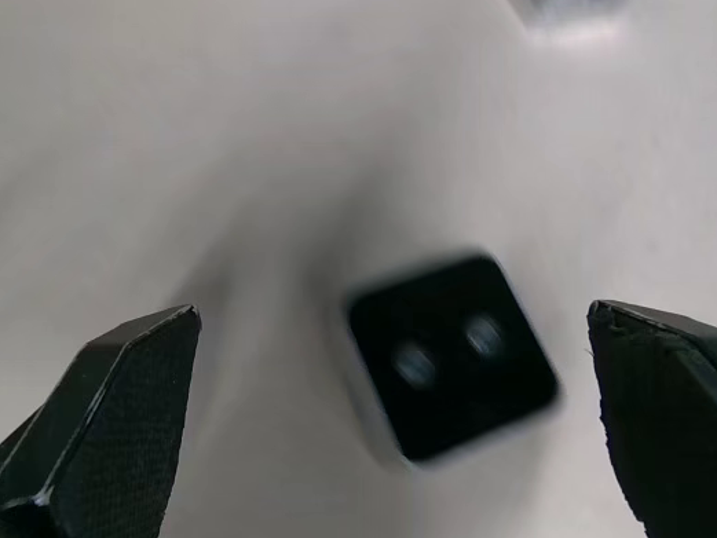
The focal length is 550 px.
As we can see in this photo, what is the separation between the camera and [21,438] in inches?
2.35

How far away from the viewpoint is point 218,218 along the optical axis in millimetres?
147

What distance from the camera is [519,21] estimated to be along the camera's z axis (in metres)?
0.200

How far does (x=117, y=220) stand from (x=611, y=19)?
191 mm

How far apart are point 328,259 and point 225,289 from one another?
0.094 feet

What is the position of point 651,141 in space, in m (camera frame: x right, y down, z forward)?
(0.100, -0.044, 0.190)

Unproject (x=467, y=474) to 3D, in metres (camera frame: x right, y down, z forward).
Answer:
(0.026, 0.048, 0.128)

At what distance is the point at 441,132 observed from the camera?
0.569 ft

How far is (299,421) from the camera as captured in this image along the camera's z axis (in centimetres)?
12.7

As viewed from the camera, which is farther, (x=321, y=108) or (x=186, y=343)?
(x=321, y=108)

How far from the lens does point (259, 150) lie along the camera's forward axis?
0.158 metres

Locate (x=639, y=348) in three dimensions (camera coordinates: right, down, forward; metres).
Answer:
(0.042, 0.012, 0.083)

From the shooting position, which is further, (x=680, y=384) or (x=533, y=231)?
(x=533, y=231)

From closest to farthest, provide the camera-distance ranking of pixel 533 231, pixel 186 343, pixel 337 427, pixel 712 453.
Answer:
pixel 712 453 < pixel 186 343 < pixel 337 427 < pixel 533 231

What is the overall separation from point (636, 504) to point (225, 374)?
0.088 meters

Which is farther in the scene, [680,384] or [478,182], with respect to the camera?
[478,182]

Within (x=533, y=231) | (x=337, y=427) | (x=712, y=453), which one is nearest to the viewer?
(x=712, y=453)

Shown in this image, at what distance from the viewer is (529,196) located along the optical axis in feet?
0.558

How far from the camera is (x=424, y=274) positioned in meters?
0.149

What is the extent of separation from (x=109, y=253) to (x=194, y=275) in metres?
0.022

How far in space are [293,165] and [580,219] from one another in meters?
0.089

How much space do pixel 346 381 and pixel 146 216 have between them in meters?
0.068

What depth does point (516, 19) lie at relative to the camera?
0.200m
